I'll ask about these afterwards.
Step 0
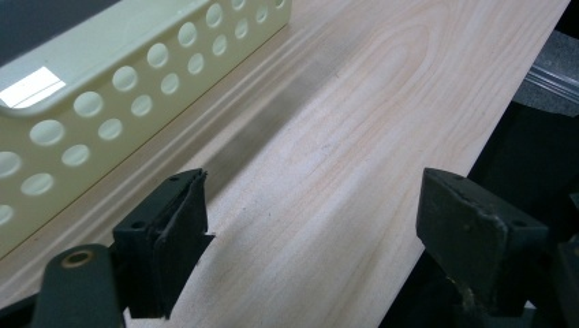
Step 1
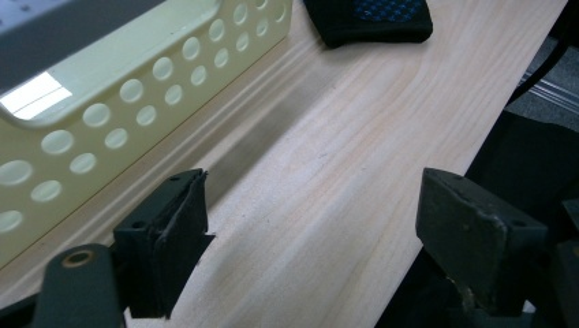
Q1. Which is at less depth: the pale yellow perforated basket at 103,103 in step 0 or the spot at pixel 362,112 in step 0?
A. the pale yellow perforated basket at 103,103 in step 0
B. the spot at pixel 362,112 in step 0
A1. A

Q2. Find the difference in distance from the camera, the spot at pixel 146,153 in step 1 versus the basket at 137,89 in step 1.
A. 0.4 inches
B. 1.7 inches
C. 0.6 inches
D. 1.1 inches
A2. D

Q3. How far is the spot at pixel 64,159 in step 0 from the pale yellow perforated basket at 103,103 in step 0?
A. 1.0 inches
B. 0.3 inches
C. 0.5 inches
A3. A

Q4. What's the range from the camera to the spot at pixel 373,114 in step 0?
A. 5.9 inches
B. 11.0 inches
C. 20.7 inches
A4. A

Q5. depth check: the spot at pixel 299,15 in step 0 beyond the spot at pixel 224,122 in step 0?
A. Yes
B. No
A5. A

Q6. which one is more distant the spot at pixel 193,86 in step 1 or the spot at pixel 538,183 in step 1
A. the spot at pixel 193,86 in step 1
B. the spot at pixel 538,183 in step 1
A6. B

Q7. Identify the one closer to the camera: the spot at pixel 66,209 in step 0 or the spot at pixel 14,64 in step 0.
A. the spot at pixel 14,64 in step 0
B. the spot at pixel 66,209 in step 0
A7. B

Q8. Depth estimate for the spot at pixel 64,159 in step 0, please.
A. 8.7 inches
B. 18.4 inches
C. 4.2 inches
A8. C

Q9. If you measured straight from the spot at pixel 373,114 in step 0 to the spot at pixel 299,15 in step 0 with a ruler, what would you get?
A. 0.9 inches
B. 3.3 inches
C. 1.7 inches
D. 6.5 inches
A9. B

